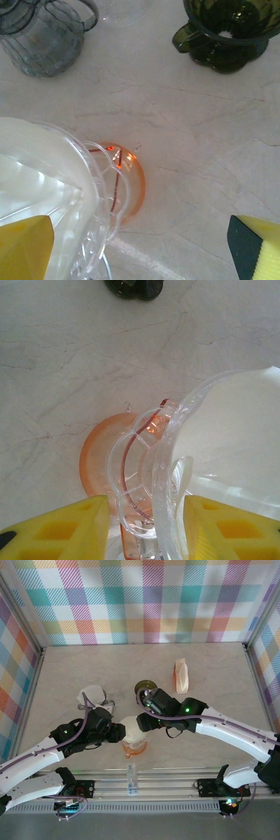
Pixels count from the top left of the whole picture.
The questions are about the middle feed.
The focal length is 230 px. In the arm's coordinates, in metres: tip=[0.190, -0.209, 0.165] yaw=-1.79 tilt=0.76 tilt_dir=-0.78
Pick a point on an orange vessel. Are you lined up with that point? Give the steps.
Orange vessel: at (93, 461)
Going straight down, the gripper lands at: (76, 480)
Offset right in the image: about 0.014 m
Offset up in the image: about 0.019 m
Image right, in the arm's axes = (cos(yaw), sin(yaw)) = (cos(-1.79), sin(-1.79)) = (-0.217, -0.976)
Image up, in the arm's axes = (-sin(yaw), cos(yaw)) = (0.976, -0.217)
Move = offset right * image right + offset up * image up = 0.014 * (-0.217, -0.976) + 0.019 * (0.976, -0.217) = (0.016, -0.018) m
Goal = tip + move = (0.190, -0.209) + (0.016, -0.018) = (0.206, -0.227) m
Length of the move = sqrt(0.016^2 + (-0.018)^2) = 0.024 m
Lined up (within 0.02 m)? 0.024 >= 0.02, so no
